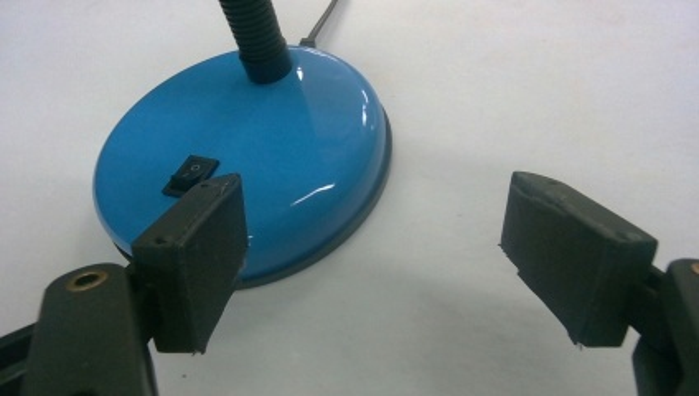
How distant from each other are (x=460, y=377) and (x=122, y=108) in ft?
0.789

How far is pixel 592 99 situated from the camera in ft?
0.585

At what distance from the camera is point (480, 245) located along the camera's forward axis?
139mm

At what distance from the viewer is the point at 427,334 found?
0.121 metres

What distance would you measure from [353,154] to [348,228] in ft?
0.099

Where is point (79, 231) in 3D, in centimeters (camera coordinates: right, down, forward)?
(-12.7, 1.6, 16.8)

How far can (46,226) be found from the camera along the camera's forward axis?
0.173 m

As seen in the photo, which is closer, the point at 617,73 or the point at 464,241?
the point at 464,241

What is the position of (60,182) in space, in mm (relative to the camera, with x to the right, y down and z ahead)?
(-156, -8, 192)

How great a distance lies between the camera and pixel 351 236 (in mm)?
148

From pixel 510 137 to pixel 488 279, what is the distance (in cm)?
7.5

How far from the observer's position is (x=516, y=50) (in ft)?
0.690

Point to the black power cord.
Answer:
[322, 25]

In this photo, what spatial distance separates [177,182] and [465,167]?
0.406 ft

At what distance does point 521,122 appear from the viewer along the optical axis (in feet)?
0.572

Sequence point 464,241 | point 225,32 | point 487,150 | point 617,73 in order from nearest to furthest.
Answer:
1. point 464,241
2. point 487,150
3. point 617,73
4. point 225,32

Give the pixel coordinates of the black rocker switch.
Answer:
[192,175]

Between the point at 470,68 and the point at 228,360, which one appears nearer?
the point at 228,360

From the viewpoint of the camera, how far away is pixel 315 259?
0.142 metres
